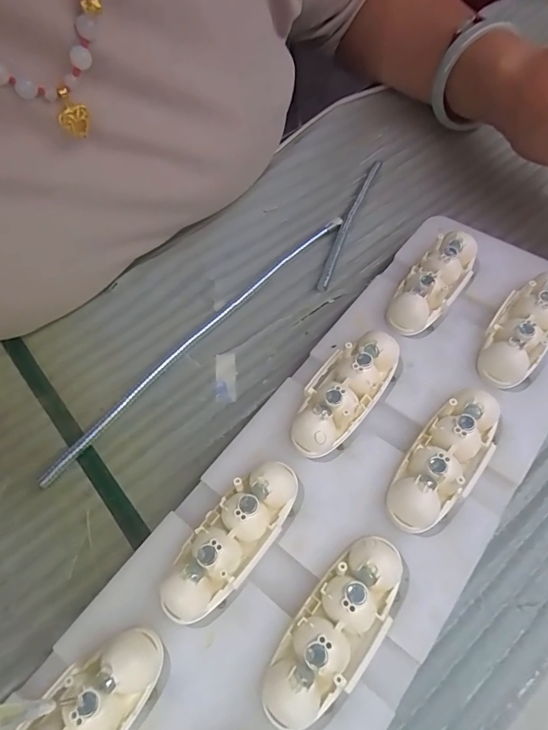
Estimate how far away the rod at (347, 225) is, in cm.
27.6
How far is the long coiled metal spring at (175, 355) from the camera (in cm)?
24.3
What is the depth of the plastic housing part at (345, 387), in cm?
19.1
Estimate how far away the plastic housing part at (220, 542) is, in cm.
16.4
